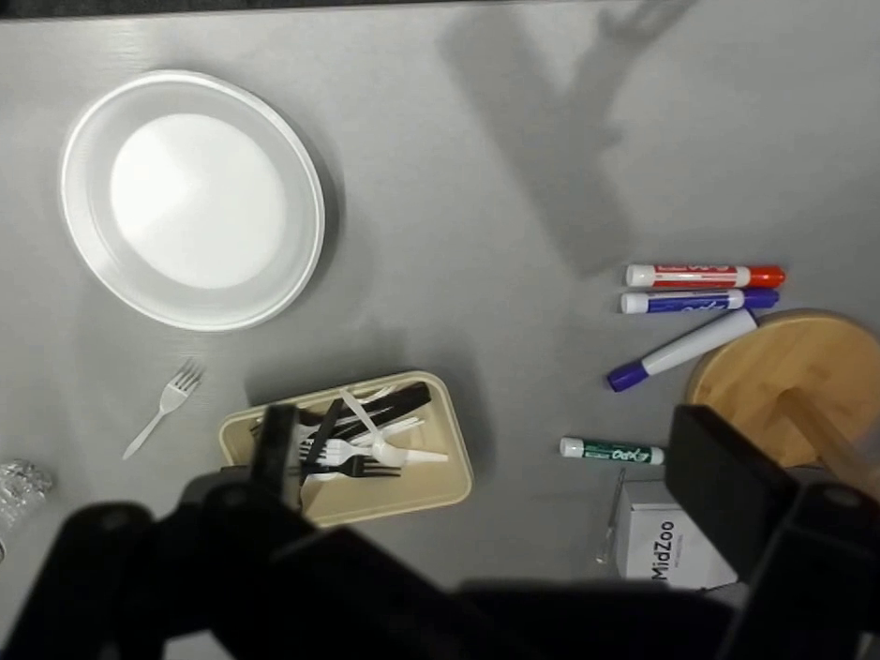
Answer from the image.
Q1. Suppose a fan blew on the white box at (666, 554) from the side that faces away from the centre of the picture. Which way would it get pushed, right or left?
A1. left

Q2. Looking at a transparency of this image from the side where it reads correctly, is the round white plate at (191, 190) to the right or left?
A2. left

